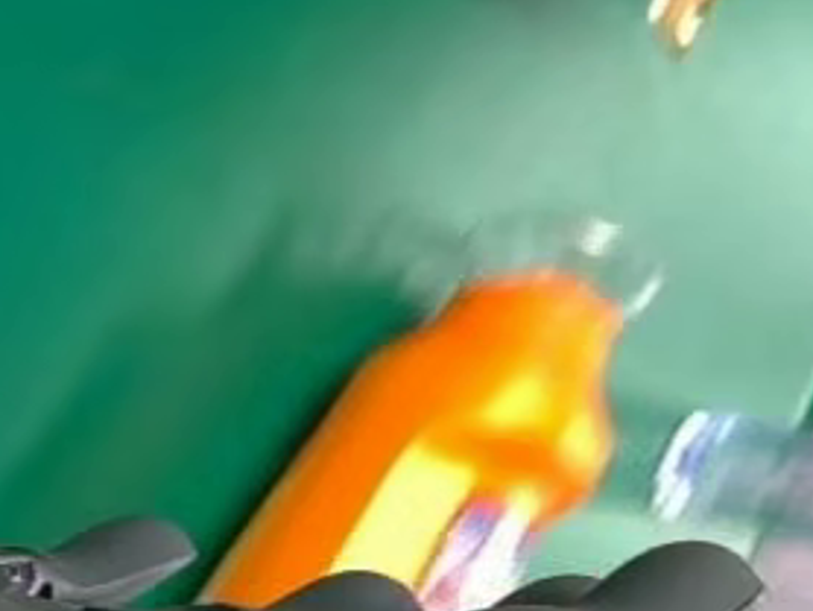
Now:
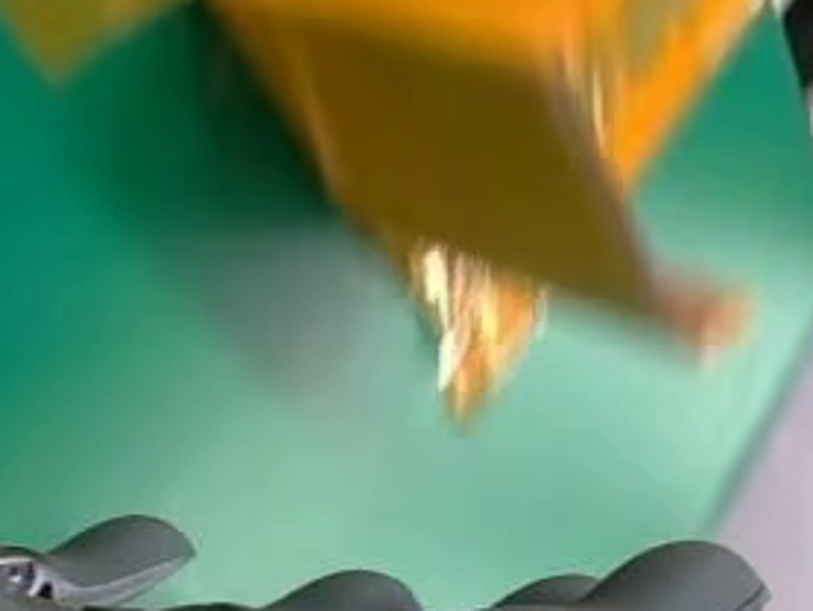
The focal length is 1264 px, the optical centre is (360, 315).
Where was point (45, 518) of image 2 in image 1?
[305, 119]
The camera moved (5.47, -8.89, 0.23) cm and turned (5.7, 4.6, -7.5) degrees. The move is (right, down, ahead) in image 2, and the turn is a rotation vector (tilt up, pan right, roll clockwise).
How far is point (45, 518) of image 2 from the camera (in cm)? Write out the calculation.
In image 1: (305, 119)
Lens distortion: small
With the camera's turn undone = (305, 119) rotated by (-5.7, -4.6, 7.5) degrees = (222, 233)
Disparity in y = 233 - 518 = -285 px
Pixels from centre = 233 - 315 = -82 px
Depth = (focal length * move down - pixels from centre * move ahead) / disparity = (1264 * (-8.89) - (-82) * 0.23) / (-285) = (-11236.96 - (-18.86)) / (-285) = -11218.1 / (-285) = 39.4 cm
